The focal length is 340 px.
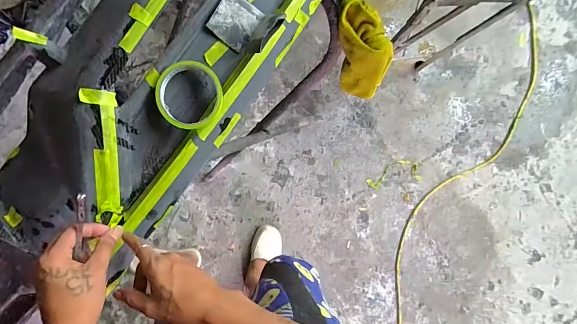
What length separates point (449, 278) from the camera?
139.4 centimetres

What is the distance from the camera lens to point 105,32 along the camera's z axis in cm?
43.1

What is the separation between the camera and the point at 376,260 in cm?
135.8

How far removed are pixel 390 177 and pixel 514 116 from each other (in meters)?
0.615

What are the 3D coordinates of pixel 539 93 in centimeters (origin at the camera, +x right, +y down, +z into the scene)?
(105.7, -29.0, 153.0)

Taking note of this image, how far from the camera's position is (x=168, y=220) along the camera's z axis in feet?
4.206

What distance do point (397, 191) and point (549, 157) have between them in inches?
26.69

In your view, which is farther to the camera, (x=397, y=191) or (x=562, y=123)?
(x=562, y=123)

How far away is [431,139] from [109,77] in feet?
4.292

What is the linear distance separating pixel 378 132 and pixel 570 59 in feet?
3.104

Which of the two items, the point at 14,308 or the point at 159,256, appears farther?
the point at 14,308

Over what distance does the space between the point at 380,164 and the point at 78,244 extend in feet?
3.875

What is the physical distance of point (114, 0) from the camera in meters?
0.463

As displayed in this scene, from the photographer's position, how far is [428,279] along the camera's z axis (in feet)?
4.505

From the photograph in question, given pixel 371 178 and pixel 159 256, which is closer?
pixel 159 256

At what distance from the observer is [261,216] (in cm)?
132.9

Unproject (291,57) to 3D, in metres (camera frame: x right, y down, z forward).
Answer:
(0.010, -0.417, 1.364)

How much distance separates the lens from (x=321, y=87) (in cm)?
139.0

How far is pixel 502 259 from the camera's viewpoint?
1.433 m

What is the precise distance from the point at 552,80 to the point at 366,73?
52.82 inches

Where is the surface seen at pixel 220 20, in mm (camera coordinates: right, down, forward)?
(-96, -197, 469)

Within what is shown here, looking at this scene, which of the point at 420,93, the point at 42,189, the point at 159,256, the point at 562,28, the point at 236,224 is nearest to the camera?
the point at 159,256

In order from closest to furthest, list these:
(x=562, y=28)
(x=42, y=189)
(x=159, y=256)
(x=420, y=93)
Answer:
(x=159, y=256), (x=42, y=189), (x=420, y=93), (x=562, y=28)
